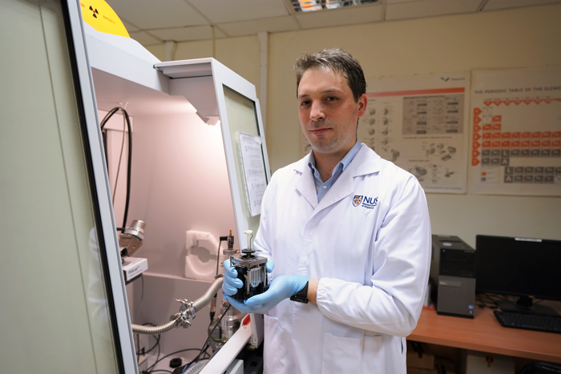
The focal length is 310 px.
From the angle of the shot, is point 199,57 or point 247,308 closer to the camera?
point 247,308

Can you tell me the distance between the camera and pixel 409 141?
227cm

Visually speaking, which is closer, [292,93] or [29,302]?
[29,302]

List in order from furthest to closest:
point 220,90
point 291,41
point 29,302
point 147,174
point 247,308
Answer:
1. point 291,41
2. point 147,174
3. point 220,90
4. point 247,308
5. point 29,302

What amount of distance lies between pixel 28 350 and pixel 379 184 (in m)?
0.94

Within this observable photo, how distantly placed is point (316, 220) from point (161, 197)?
1.23m

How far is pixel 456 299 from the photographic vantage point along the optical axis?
1770 millimetres

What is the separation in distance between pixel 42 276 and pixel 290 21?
2.25m

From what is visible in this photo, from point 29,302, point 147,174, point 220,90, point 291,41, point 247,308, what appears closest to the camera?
point 29,302

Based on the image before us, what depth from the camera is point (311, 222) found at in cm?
105

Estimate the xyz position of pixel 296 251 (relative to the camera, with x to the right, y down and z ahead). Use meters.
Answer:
(0.05, 0.22, 1.07)

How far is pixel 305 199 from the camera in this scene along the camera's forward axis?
43.7 inches

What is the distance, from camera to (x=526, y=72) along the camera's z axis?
2.04m

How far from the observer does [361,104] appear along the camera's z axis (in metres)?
1.12

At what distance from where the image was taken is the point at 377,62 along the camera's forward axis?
2.29 meters

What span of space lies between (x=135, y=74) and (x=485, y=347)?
191 cm

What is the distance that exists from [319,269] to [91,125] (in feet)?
2.47

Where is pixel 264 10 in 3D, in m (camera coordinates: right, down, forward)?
(-0.11, -1.19, 2.10)

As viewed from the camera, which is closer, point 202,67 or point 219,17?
point 202,67

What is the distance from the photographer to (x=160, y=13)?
2.15 m

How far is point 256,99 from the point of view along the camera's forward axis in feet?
5.49

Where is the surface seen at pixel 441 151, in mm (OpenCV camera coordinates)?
(1137, -250, 2207)

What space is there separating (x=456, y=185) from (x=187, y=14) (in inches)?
87.9
